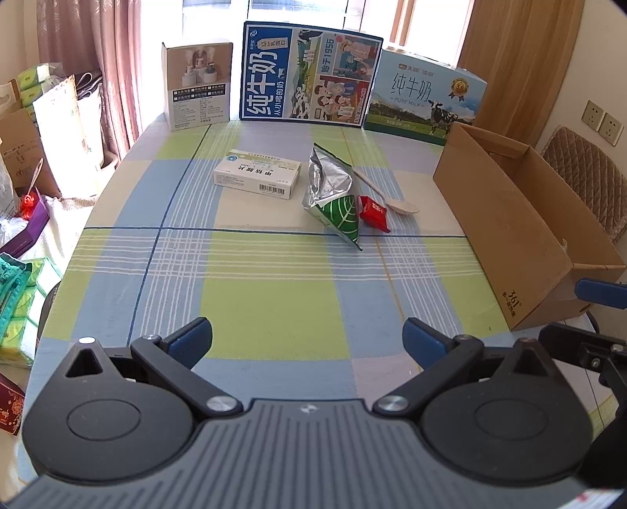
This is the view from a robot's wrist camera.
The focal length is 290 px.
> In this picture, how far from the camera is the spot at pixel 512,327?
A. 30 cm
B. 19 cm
A
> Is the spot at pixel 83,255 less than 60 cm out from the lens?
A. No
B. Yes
B
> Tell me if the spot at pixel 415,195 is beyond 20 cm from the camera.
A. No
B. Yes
B
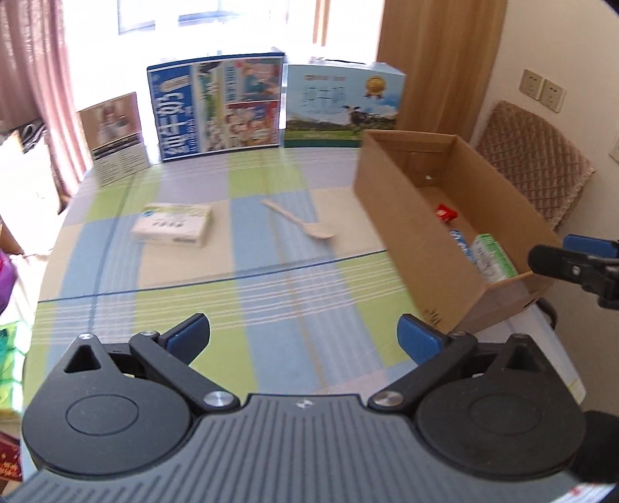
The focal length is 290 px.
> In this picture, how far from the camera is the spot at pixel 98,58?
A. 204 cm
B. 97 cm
B
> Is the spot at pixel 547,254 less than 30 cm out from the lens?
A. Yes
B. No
A
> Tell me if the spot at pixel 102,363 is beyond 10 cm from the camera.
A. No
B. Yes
A
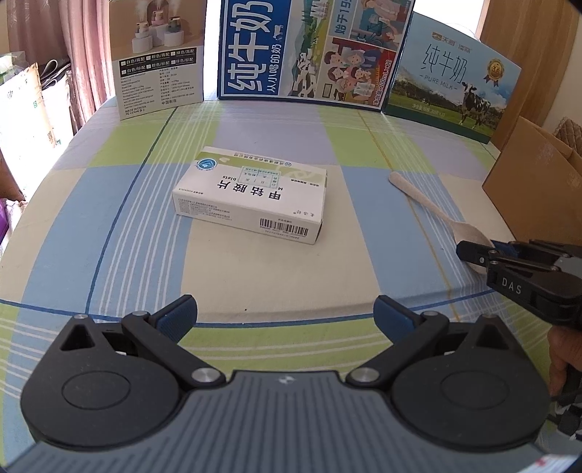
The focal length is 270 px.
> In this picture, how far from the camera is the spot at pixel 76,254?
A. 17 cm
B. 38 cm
A
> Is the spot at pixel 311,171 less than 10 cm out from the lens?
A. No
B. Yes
A
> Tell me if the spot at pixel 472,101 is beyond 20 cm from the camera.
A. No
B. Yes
B
